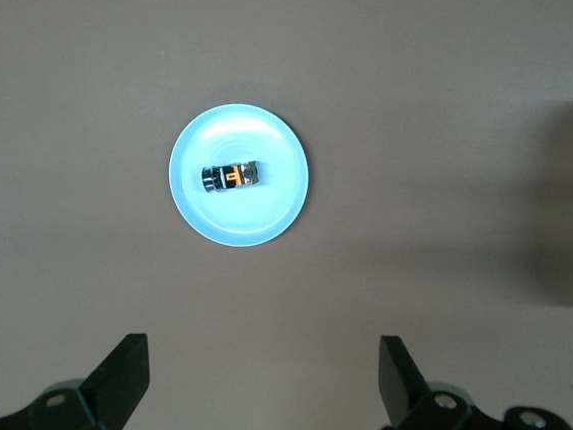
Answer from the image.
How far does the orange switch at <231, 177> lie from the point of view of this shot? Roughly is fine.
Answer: 49 centimeters
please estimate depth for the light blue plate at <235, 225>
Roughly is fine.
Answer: 53 centimeters
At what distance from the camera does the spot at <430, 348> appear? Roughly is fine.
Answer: 53 centimeters
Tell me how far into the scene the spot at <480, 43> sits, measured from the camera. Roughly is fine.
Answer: 46 centimeters
